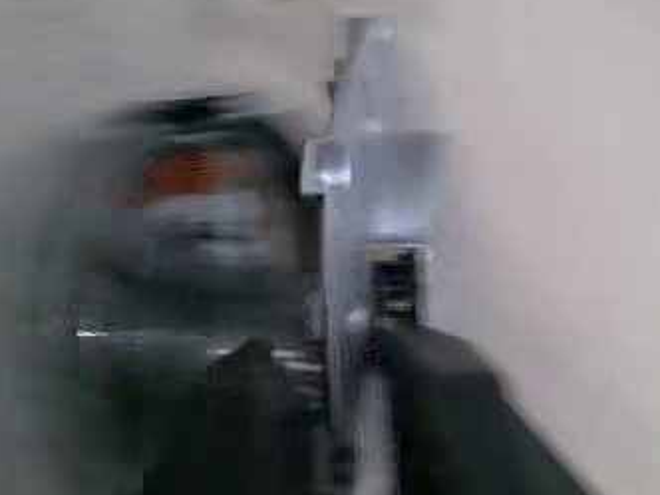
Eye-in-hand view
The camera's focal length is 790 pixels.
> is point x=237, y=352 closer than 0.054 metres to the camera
No
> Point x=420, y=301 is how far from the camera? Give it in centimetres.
Around 12 centimetres
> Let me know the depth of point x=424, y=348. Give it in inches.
Around 3 inches
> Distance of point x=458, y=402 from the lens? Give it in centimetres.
Around 8 centimetres
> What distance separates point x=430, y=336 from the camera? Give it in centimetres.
Around 9 centimetres
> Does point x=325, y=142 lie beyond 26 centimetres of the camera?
No
